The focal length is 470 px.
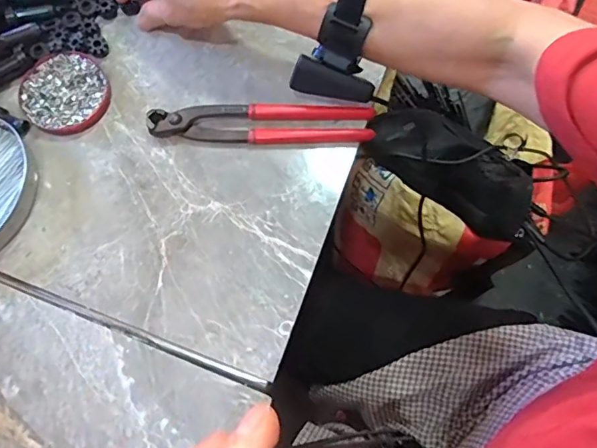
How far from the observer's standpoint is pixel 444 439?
50.6 cm

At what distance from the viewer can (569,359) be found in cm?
48.7

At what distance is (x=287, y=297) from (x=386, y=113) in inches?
14.33

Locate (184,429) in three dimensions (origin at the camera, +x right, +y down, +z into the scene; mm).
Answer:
(-87, 156, 354)

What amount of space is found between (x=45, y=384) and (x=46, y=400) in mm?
12

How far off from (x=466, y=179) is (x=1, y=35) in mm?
540

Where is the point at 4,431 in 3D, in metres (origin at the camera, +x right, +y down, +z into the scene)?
(-0.223, 0.158, 0.344)

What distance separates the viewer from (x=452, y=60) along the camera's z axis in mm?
348

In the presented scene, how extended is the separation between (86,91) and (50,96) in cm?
3.3

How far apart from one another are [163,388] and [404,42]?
31.7cm

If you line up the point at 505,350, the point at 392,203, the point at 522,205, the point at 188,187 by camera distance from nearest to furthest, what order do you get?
the point at 188,187, the point at 505,350, the point at 522,205, the point at 392,203

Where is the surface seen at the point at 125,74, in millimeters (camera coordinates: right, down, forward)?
(-166, -143, 443)

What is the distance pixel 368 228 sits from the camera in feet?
2.46

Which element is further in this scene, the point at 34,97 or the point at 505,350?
the point at 505,350

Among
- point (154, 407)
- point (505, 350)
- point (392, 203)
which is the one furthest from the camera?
point (392, 203)

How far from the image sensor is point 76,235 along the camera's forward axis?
393 millimetres

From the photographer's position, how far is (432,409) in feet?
1.68

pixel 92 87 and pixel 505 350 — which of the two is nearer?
pixel 92 87

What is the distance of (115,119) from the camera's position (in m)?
0.43

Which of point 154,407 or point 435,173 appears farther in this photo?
point 435,173

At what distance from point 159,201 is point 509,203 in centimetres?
42.0

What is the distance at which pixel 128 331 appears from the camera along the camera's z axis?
37.2 cm

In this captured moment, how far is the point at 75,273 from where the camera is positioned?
1.258 feet
